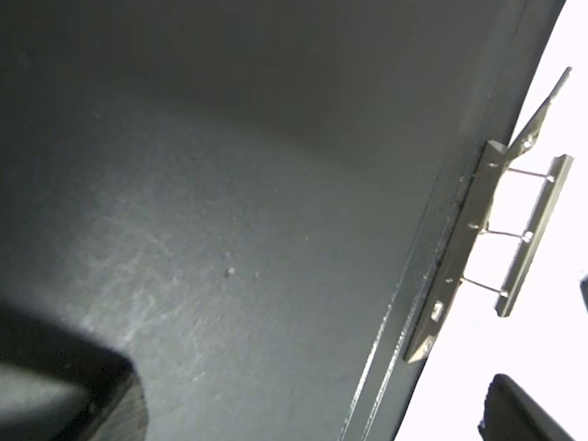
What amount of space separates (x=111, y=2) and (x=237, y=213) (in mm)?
49

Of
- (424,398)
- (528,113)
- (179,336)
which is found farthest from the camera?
(424,398)

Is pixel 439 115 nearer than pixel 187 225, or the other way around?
pixel 187 225

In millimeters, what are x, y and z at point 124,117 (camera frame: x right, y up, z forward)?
(-31, 18, 75)

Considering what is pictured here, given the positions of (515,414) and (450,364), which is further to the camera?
(450,364)

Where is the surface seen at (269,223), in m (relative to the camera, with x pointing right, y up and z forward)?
(-0.006, 0.000, 0.106)

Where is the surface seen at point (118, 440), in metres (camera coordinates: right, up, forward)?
(-0.035, -0.040, 0.089)

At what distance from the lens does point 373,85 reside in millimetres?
106

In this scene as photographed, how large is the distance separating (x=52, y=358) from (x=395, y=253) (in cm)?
10.4

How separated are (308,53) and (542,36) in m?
0.116

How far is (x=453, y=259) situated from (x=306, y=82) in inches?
4.35

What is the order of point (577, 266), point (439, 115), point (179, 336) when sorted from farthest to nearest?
point (577, 266) → point (439, 115) → point (179, 336)

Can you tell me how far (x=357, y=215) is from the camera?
0.408ft

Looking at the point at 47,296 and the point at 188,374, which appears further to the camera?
the point at 188,374

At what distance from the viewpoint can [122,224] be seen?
0.275 feet

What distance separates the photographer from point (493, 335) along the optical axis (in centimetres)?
24.5

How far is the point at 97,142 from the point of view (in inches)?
2.93

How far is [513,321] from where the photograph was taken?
0.257 metres

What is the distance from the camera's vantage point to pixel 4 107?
65 millimetres

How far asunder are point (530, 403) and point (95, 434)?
0.271 ft

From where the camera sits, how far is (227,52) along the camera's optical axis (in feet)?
0.262

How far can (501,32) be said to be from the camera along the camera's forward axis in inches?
5.09
